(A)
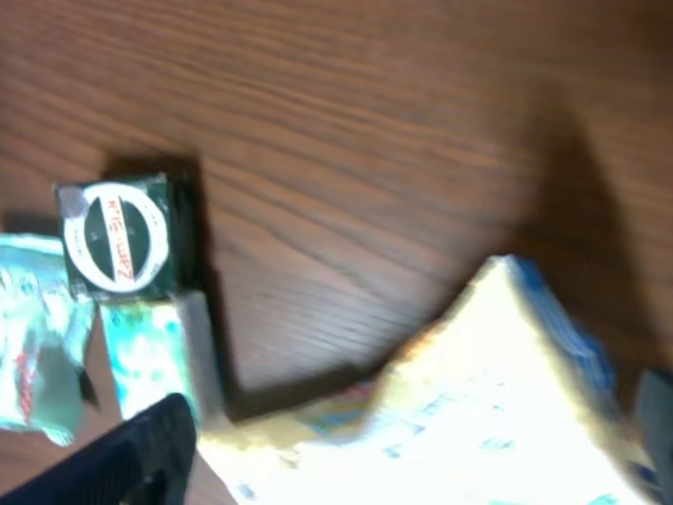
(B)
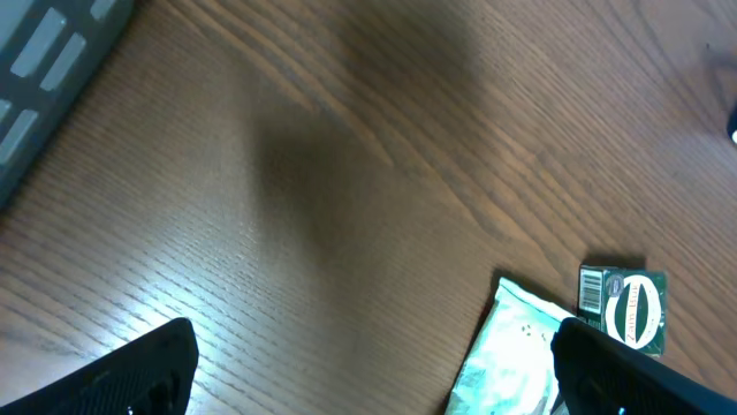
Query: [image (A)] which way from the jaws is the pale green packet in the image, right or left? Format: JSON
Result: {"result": "left"}
